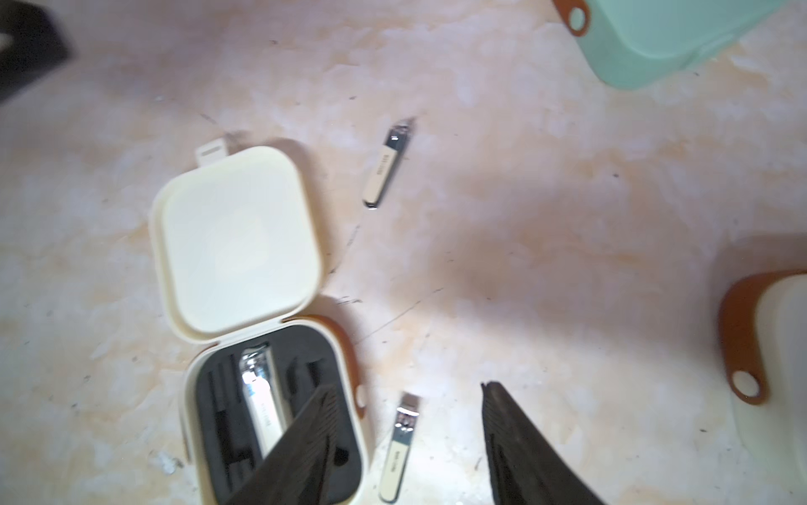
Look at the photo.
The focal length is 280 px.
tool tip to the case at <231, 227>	17.5 centimetres
